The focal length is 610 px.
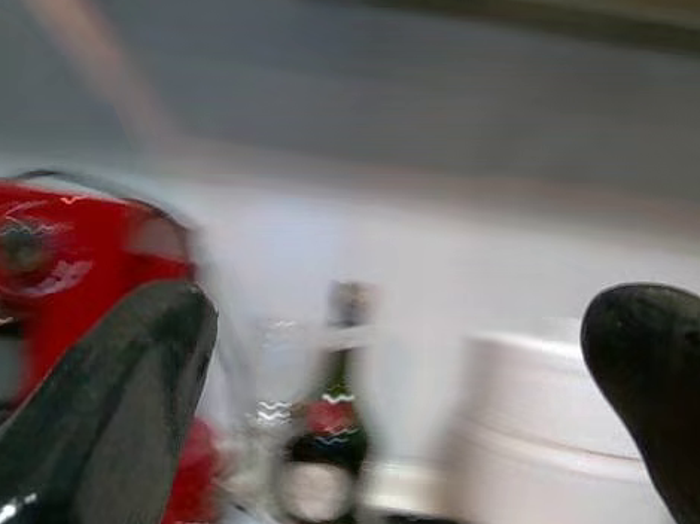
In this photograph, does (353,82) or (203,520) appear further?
(353,82)

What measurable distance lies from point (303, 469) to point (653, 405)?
0.514m

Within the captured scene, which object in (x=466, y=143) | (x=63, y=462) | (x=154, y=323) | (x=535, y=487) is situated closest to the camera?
(x=63, y=462)

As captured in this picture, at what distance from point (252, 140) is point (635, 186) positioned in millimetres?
494

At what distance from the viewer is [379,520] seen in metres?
0.592

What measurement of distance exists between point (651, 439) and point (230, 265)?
666mm

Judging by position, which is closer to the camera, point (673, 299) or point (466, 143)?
point (673, 299)

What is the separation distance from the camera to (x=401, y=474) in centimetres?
67.4

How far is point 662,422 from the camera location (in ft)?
0.263

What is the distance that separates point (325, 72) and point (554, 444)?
53.4 cm

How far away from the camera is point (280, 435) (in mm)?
562

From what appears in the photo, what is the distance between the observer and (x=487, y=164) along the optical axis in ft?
2.484

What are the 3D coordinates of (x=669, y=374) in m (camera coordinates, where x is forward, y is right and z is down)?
(0.079, 0.042, 0.015)

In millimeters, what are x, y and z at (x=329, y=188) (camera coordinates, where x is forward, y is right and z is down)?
(752, -26, -93)

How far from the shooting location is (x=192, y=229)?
0.729 m

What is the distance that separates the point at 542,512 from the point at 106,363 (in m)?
0.453

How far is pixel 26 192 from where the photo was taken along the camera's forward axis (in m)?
0.486

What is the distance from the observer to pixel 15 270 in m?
0.479

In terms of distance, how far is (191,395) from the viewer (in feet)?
0.298

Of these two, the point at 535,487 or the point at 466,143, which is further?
the point at 466,143

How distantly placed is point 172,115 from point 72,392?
750 millimetres

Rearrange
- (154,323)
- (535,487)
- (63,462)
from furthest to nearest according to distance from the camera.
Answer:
(535,487) > (154,323) > (63,462)

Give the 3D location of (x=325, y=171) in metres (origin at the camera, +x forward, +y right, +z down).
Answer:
(0.756, -0.032, -0.114)
